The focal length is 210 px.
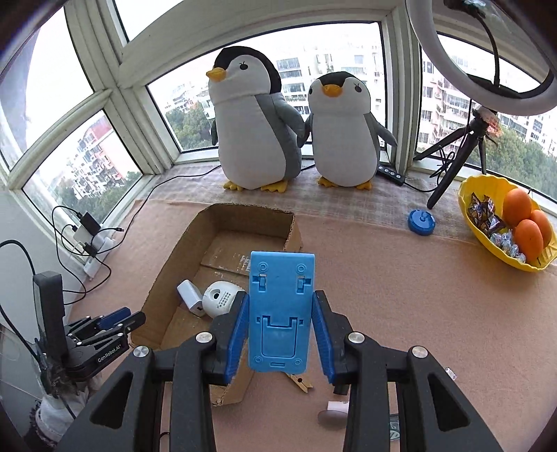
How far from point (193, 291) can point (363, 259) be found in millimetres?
247

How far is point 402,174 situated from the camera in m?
0.373

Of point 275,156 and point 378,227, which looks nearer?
point 378,227

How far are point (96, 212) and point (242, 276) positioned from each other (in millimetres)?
567

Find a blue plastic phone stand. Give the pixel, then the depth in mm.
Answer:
[279, 313], 113 mm

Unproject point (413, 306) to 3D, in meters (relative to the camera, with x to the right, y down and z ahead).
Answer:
(0.174, 0.083, 0.232)

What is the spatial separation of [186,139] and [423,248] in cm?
70.2

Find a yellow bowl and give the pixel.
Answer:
(468,195)

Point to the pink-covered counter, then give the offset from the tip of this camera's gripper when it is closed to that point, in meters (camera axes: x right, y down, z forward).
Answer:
[400, 306], offset (0.155, 0.047, 0.108)

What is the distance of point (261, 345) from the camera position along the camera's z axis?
11.3 centimetres

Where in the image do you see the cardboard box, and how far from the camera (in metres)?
(164, 278), 0.285 metres

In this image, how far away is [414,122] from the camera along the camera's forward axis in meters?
0.293

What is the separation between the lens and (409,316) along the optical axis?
226 millimetres

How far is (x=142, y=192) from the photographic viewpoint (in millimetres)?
592

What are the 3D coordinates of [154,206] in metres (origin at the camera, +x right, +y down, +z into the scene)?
(-0.345, -0.099, 0.517)

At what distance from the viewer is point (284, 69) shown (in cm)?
32.8

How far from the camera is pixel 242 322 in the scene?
0.317 feet

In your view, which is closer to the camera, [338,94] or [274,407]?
[274,407]

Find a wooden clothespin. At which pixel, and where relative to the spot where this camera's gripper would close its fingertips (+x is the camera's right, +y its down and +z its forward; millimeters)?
[300, 381], offset (23, 126, 82)

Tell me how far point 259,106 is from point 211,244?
255 millimetres

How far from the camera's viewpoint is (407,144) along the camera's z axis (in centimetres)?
32.2

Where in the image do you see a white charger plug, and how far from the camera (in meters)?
(190,296), 0.274 meters
